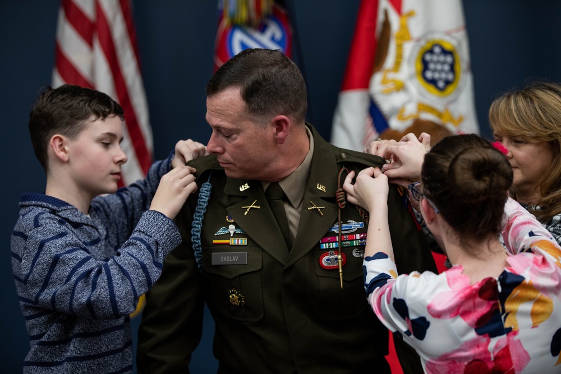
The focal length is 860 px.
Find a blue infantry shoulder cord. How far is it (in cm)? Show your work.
Position in the image: (198, 221)
Endpoints: (198, 268), (211, 172)
Size in pixels = sqrt((211 - 198)^2 + (268 - 172)^2) = 97 px
Physical size: about 19.8 cm
Distance from the camera = focal length * physical size / size in pixels = 860 * 19.8 / 97 = 175.5 cm
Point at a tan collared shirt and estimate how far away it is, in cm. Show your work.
Position in the image: (296, 189)
Endpoints: (292, 241), (308, 129)
Size in pixels = sqrt((308 - 292)^2 + (241 - 129)^2) = 113 px
Physical size: about 23.4 cm
Distance from the camera = focal length * physical size / size in pixels = 860 * 23.4 / 113 = 178.1 cm
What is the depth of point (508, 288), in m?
1.435
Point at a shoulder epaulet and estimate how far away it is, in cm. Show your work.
Position in the image: (357, 157)
Endpoints: (334, 152), (385, 162)
Size in pixels = sqrt((385 - 334)^2 + (162 - 152)^2) = 52 px
Physical size: about 10.9 cm
Distance from the camera = focal length * physical size / size in pixels = 860 * 10.9 / 52 = 180.3 cm
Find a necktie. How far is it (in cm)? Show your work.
Position in the image: (279, 209)
Endpoints: (271, 183), (289, 248)
Size in pixels = sqrt((289 - 271)^2 + (248 - 183)^2) = 67 px
Physical size: about 14.0 cm
Distance from the camera = focal length * physical size / size in pixels = 860 * 14.0 / 67 = 179.7 cm
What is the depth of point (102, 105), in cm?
180.8
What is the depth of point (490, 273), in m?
1.462
